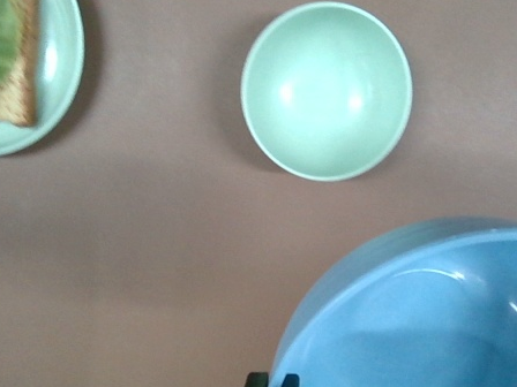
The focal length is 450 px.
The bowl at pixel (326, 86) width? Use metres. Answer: 0.136
